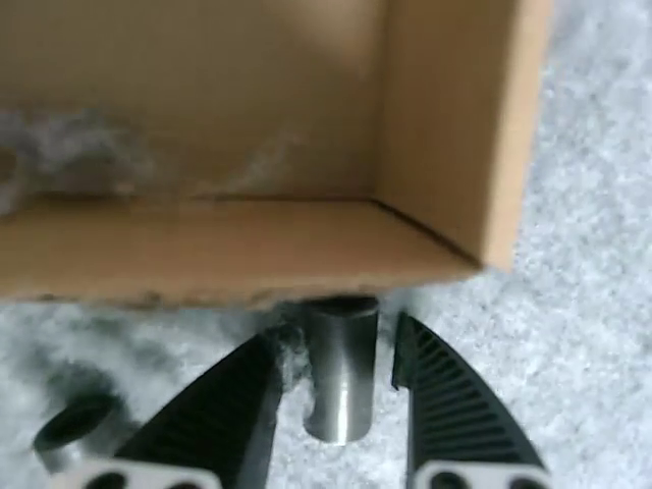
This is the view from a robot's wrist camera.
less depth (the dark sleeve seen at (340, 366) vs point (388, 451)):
The dark sleeve seen at (340, 366)
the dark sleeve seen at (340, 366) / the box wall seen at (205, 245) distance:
48 mm
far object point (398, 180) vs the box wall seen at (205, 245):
Point (398, 180)
